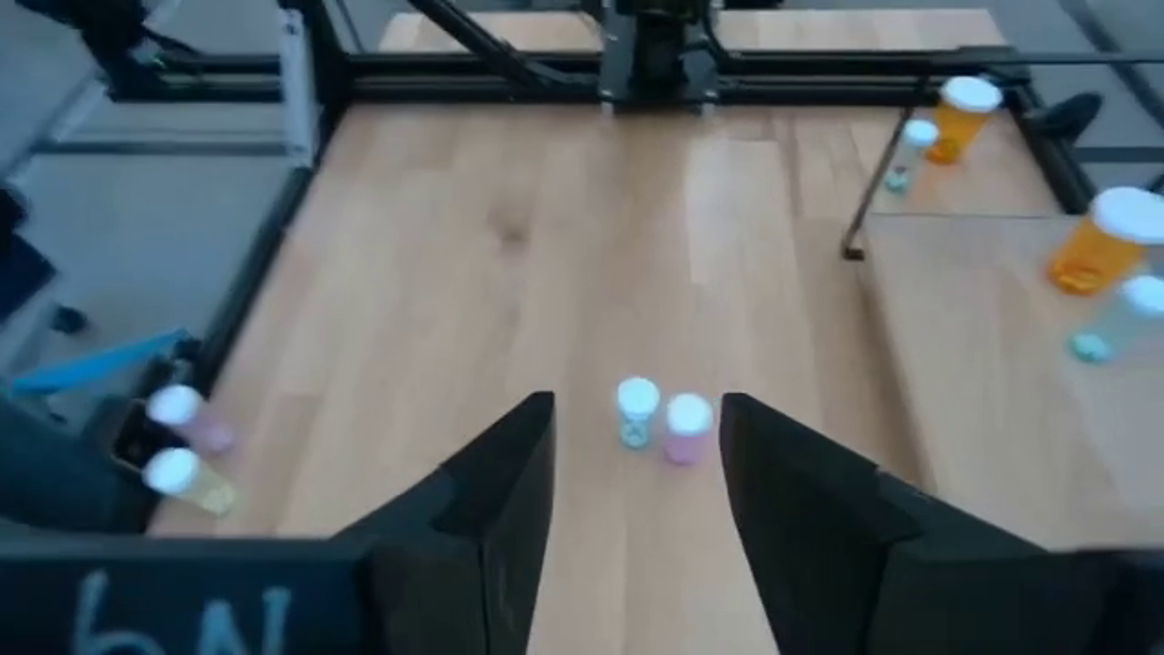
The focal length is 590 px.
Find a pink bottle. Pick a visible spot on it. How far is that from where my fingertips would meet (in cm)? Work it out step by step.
Where the fingertips would meet: pixel (636, 418), depth ≈ 10.9 cm
Pink bottle: pixel (179, 410), depth ≈ 38.7 cm
Ahead = object depth - fingertip depth = 38.7 - 10.9 = 27.8 cm
Right of the fingertips ≈ -27.8 cm
Down from the fingertips ≈ 4.3 cm
Straight-line distance = sqrt(ahead^2 + right^2 + down^2) = sqrt(27.8^2 + (-27.8)^2 + 4.3^2) = 39.5 cm
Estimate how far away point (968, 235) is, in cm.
45.6
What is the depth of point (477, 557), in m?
0.057
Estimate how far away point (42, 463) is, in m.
0.374
